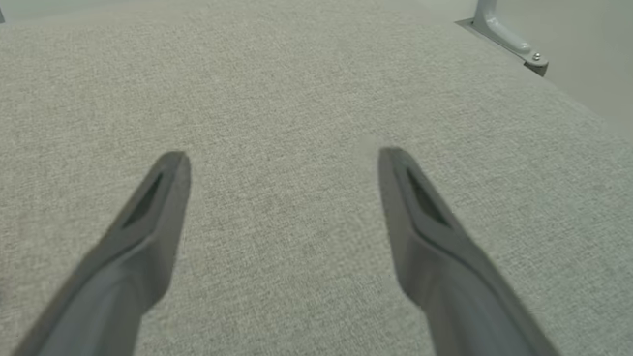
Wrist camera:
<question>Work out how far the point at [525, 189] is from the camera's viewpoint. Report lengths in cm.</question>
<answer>27.0</answer>
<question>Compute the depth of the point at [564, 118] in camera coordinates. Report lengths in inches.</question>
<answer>12.9</answer>
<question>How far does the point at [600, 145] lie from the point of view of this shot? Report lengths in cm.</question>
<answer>30.9</answer>
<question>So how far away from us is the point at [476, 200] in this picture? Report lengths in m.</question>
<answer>0.259</answer>
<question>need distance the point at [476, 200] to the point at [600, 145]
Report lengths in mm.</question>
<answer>109</answer>
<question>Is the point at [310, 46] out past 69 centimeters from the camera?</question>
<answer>no</answer>
